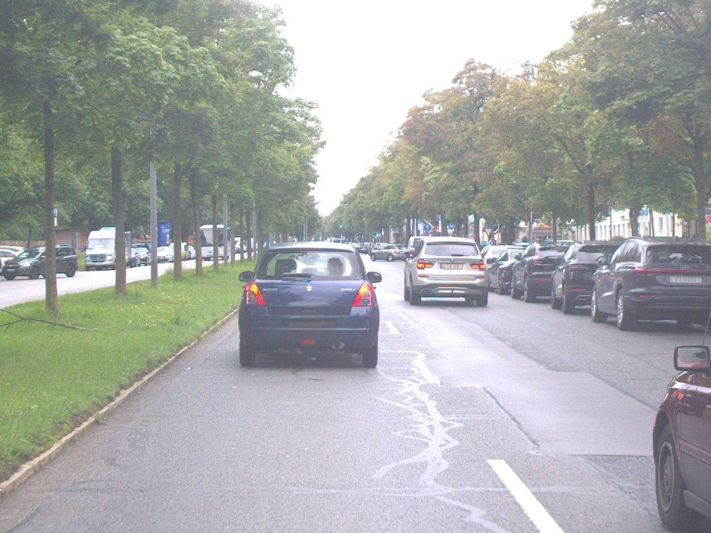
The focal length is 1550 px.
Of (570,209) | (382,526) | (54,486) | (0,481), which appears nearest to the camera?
(382,526)

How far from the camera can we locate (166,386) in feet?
52.6

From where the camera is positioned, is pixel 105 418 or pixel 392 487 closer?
pixel 392 487

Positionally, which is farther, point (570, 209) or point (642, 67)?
point (570, 209)

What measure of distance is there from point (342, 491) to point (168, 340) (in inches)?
423

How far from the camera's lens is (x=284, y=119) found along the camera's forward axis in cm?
4355

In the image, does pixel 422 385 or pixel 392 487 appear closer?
pixel 392 487

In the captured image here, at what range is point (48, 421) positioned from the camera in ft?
36.7

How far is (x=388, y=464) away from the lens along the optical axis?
10.8 m

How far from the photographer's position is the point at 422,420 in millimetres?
13535

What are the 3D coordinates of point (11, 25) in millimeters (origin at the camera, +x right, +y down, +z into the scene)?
(-4373, -3042, 19657)

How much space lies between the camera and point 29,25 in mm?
20201

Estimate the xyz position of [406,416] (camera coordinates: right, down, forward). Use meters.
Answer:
(0.44, 1.30, 13.48)

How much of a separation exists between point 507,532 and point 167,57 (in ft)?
51.4

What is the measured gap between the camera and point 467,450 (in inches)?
453

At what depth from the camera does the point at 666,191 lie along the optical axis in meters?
39.5

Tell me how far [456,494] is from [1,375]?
678 cm

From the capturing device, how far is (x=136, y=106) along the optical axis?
25670mm

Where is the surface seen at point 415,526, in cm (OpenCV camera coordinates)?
(33, 140, 842)

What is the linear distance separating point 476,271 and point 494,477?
84.6 ft

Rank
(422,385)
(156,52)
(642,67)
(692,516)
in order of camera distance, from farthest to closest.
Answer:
(642,67) > (156,52) > (422,385) > (692,516)

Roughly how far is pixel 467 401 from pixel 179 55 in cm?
1138

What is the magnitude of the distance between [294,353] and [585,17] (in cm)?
1717
